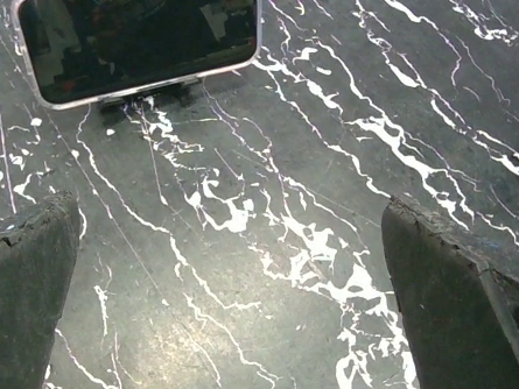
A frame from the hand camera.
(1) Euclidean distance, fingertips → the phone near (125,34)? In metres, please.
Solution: Approx. 0.189 m.
